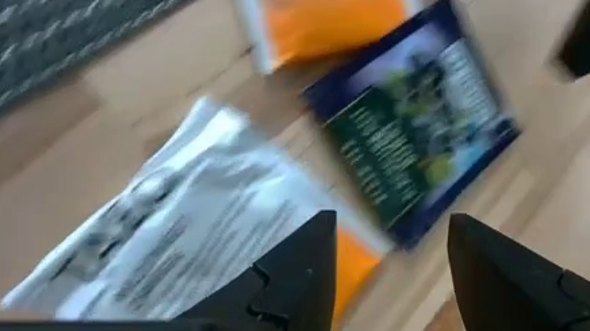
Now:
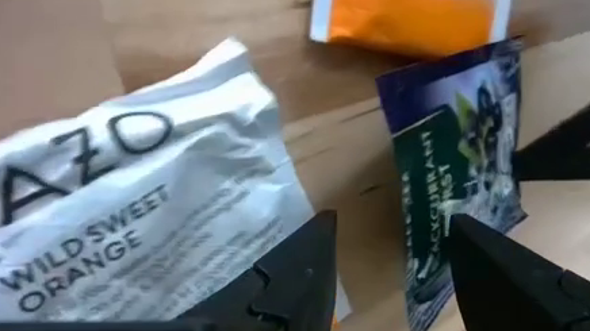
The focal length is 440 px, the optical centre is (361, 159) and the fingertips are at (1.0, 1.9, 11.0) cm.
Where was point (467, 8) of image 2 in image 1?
out of view
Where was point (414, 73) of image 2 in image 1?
[347, 67]
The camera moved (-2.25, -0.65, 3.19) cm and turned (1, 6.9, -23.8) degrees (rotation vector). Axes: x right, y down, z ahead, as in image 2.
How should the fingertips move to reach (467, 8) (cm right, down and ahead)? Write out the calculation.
Same point in image 1: out of view, so can't triangulate
Estimated depth ≈ 11.8 cm
Right of the camera = (x − centre x) × depth / focal length = (467 − 361) × 11.8 / 440 = 2.8 cm
Down from the camera = (y − centre y) × depth / focal length = (8 − 159) × 11.8 / 440 = -4.0 cm
Offset = (right, down, depth) − fingertips = (2.8, -4.0, 11.8) − (1.0, 1.9, 11.0) = (1.8, -5.9, 0.8) cm
Would the fingertips close on that exact spot? no
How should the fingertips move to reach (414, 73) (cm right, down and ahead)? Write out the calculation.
Same point in image 1: (347, 67)
Lens distortion: small
With the camera's turn undone = (347, 67) rotated by (-1, -6.9, 23.8) degrees = (332, 66)
Parallax in x = 332 − 414 = -82 px
Pixels from centre = 332 − 361 = -29 px
Depth = (focal length × move right − pixels from centre × move ahead) / parallax = (440 × (-2.25) − (-29) × 3.19) / (-82) = (-990 − (-92.51)) / (-82) = -897.49 / (-82) = 10.9 cm
Right of the camera = (x − centre x) × depth / focal length = (414 − 361) × 10.9 / 440 = 1.3 cm
Down from the camera = (y − centre y) × depth / focal length = (73 − 159) × 10.9 / 440 = -2.1 cm
Offset = (right, down, depth) − fingertips = (1.3, -2.1, 10.9) − (1.0, 1.9, 11.0) = (0.3, -4.0, -0.1) cm
Would the fingertips close on that exact spot? no
